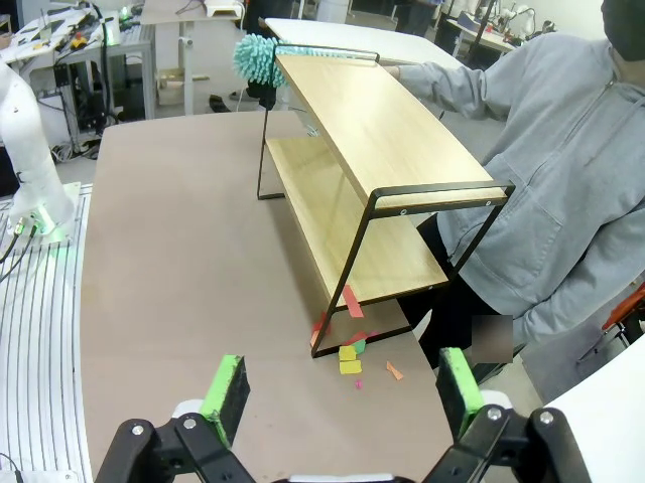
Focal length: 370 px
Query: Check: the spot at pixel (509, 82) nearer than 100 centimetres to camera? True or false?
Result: true
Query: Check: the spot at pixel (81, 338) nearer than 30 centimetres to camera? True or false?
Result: false
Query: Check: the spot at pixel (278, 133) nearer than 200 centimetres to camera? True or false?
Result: true
